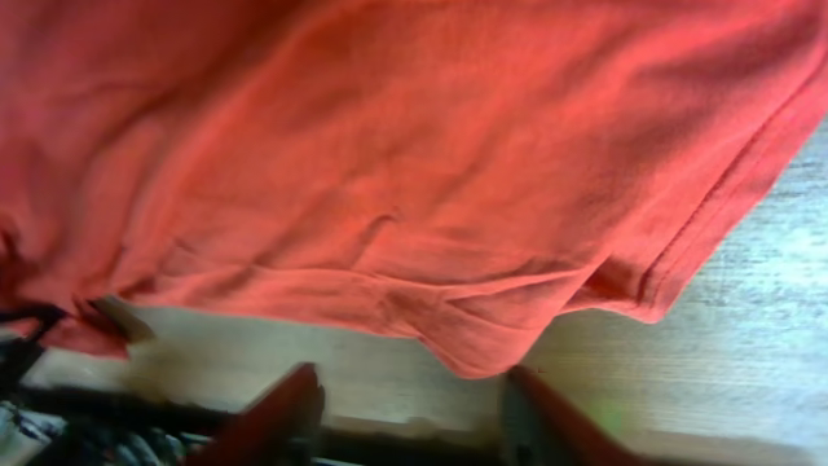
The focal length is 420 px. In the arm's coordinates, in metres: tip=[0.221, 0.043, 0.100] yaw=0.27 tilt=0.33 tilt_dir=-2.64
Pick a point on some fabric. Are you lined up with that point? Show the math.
Fabric: at (437, 172)
Going straight down, the gripper lands at: (486, 207)
Gap right in the picture ≈ -0.022 m
Gap up in the picture ≈ 0.011 m
Picture right, in the arm's axes = (cos(yaw), sin(yaw)) = (cos(0.27), sin(0.27)) = (0.964, 0.267)
Picture up, in the arm's axes = (-sin(yaw), cos(yaw)) = (-0.267, 0.964)
Move = gap right × picture right + gap up × picture up = -0.022 × (0.964, 0.267) + 0.011 × (-0.267, 0.964) = (-0.024, 0.005) m
Target = tip + move = (0.221, 0.043) + (-0.024, 0.005) = (0.197, 0.048) m
Distance to move = √((-0.024)² + 0.005²) = 0.025 m
Lined up (within 0.02 m)? 0.025 ≥ 0.02, so no
